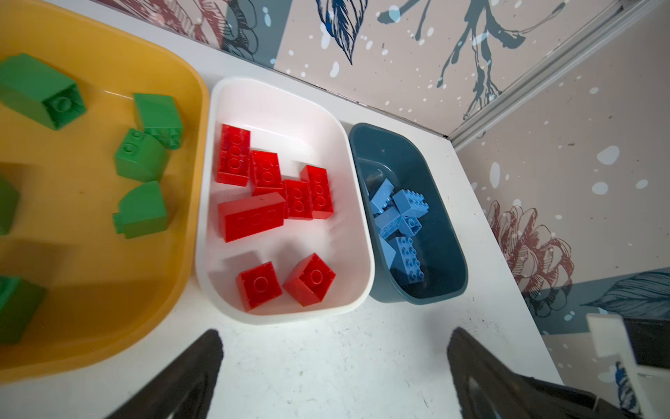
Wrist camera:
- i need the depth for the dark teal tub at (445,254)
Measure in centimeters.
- 35.7 centimeters from the camera.
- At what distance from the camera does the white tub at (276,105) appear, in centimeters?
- I'd estimate 30.1 centimeters.
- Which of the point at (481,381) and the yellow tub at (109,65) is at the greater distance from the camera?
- Probably the yellow tub at (109,65).
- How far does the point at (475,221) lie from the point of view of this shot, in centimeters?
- The camera is 55.1 centimeters from the point at (475,221).
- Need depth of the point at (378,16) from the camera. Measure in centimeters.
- Depth: 40.7 centimeters.
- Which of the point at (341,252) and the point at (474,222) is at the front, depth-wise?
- Should be the point at (341,252).
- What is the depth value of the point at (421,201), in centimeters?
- 36.6 centimeters.
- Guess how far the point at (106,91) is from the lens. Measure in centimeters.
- Approximately 23.5 centimeters.
